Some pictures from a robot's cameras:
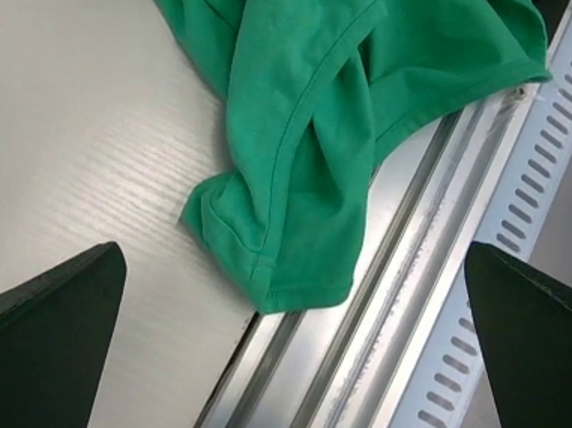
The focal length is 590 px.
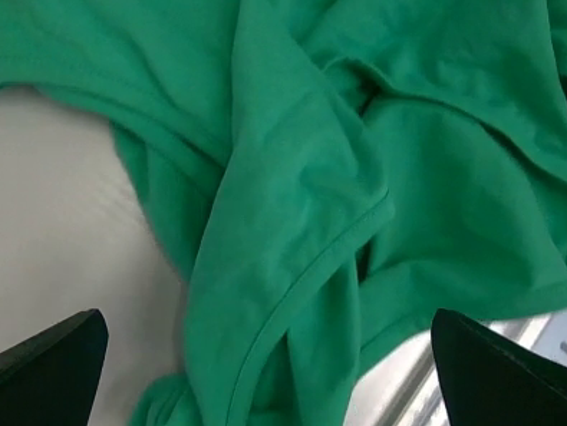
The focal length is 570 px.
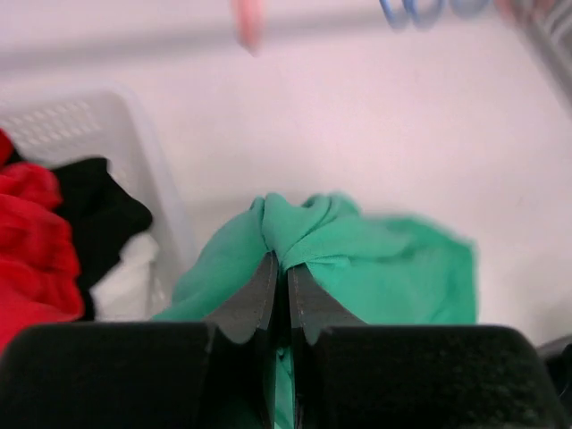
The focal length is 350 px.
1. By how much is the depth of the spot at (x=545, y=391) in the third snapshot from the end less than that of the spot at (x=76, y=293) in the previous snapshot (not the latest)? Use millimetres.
135
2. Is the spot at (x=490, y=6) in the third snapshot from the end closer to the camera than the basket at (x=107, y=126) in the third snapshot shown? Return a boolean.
true
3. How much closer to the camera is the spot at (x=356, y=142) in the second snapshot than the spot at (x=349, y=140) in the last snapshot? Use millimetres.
254
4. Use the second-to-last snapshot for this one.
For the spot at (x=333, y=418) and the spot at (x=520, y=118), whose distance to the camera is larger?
spot at (x=520, y=118)
